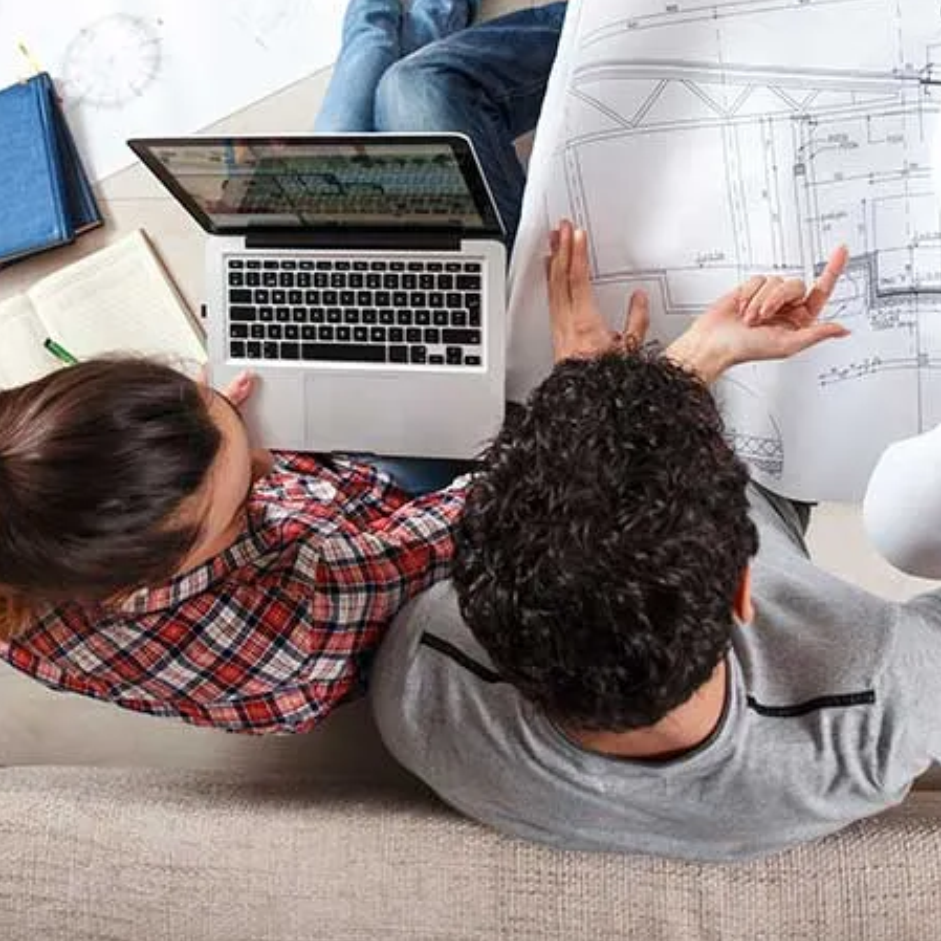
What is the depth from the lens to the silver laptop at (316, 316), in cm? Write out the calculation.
Edge pixels: (131, 151), (473, 151)
True size across the view ≈ 31.0 cm
Size in pixels = 473 - 131 = 342 px
Focal length ≈ 1120 px
Distance = focal length × true size / size in pixels = 1120 × 31.0 / 342 = 101.5 cm
